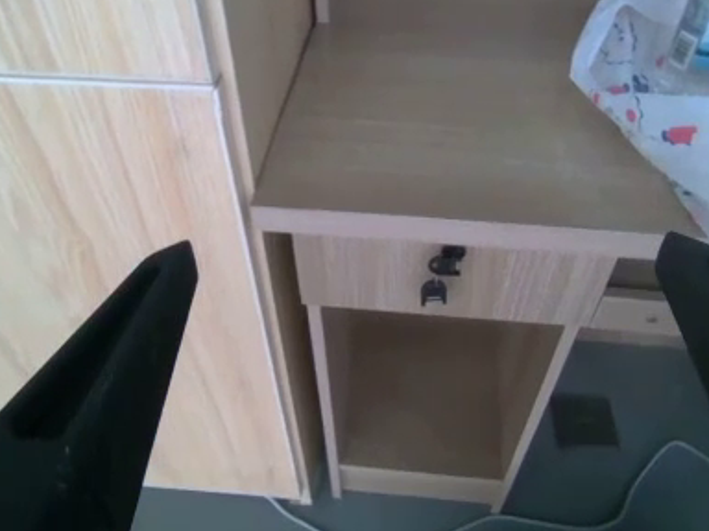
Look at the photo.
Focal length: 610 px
camera depth of point (180, 41) - 0.41 m
real distance point (272, 448) to point (486, 21) - 0.61 m
point (386, 382) depth - 1.04 m
